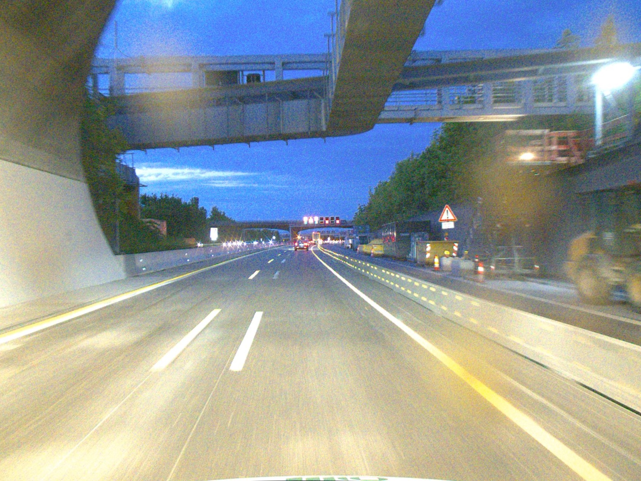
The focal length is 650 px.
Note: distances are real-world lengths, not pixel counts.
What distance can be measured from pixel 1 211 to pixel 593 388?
12229mm

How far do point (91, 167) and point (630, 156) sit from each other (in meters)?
16.1

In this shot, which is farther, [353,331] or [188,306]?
[188,306]

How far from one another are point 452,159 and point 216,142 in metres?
24.3

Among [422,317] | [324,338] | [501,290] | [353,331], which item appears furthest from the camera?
[501,290]

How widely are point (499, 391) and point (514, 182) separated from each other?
24365mm

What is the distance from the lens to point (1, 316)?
12034 millimetres

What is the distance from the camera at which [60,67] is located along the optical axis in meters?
13.4

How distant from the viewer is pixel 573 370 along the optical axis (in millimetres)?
7259

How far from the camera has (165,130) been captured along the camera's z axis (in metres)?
24.3

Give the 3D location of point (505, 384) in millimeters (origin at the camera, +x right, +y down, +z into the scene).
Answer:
(1954, 1448, 6900)

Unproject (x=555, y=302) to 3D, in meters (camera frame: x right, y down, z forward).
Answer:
(5.77, 1.44, 16.04)

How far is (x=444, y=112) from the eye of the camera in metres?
28.0

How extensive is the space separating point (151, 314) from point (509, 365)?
759 centimetres

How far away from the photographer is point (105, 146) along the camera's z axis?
19522 millimetres

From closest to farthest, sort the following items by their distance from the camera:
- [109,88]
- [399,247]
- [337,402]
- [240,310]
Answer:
[337,402], [240,310], [109,88], [399,247]

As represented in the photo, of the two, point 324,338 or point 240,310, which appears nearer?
point 324,338

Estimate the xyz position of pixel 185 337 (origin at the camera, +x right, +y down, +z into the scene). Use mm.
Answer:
(-2114, 1450, 10068)

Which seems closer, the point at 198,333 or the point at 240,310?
the point at 198,333

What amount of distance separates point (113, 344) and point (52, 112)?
7.44m

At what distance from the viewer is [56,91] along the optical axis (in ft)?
46.1

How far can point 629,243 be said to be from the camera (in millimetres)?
15043

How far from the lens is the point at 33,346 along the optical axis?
908cm
